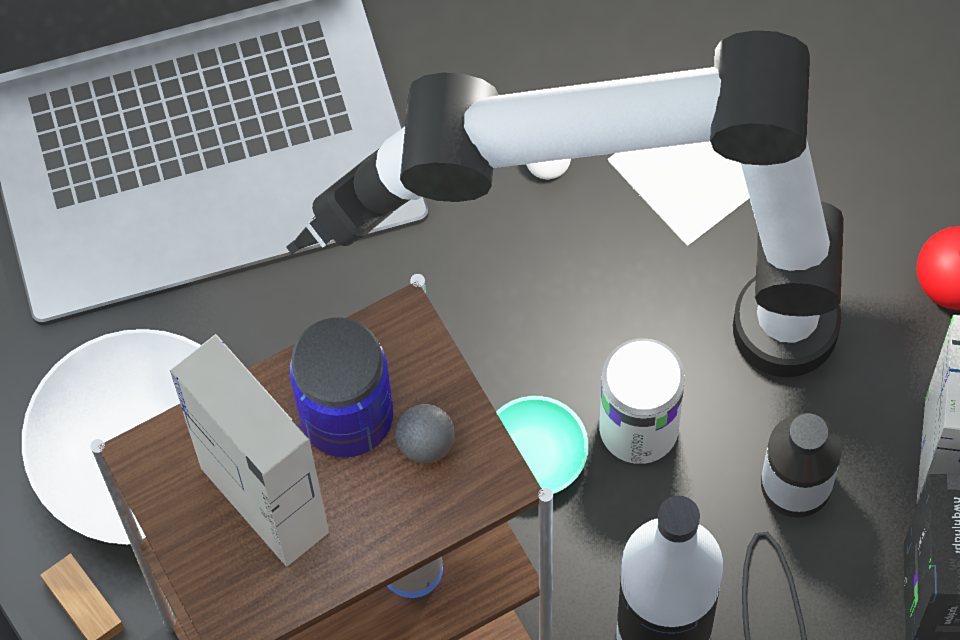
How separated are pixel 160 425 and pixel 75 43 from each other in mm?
659

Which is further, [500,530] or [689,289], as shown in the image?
[689,289]

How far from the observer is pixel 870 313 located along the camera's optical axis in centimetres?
248.8

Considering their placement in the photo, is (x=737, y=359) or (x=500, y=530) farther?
(x=737, y=359)

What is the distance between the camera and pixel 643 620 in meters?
2.238

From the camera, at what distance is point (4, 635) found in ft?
10.967

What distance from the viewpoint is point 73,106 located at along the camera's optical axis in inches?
100.97

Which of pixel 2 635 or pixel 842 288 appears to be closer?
pixel 842 288

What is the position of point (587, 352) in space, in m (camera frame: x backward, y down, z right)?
(-2.480, 0.027, 0.090)

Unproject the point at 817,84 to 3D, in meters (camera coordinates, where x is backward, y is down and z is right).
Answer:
(-2.572, -0.206, 0.295)

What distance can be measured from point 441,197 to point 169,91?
18.24 inches

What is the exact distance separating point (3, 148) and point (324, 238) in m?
0.406

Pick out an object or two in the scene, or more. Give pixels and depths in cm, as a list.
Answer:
- bottle [670, 577]: 217.0 cm
- box [251, 449]: 180.0 cm

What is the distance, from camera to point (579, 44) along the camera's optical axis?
259.1cm

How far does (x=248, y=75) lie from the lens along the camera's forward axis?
2573mm

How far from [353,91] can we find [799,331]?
1.477 feet

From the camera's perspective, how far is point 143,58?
2581 millimetres

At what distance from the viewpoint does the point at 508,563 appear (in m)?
2.178
